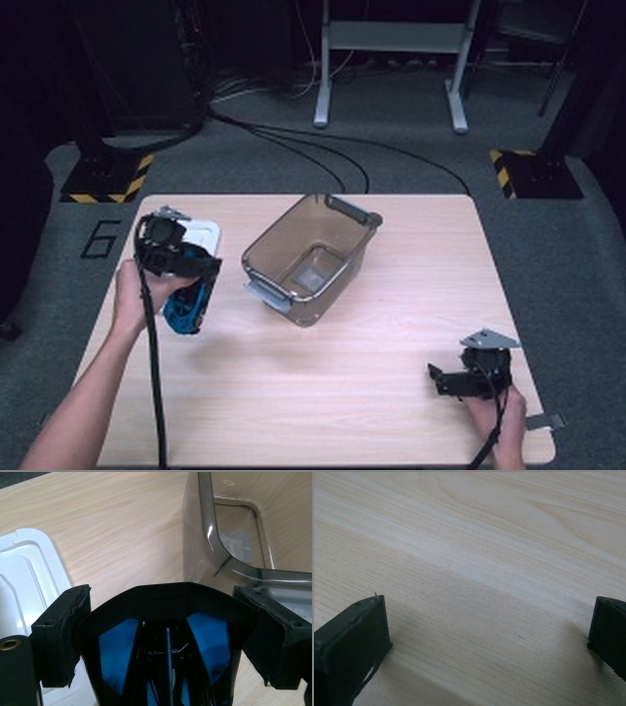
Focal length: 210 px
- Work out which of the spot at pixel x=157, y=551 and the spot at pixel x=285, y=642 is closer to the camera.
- The spot at pixel x=285, y=642
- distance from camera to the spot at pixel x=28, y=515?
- 29 cm
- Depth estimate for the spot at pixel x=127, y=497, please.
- 33 cm
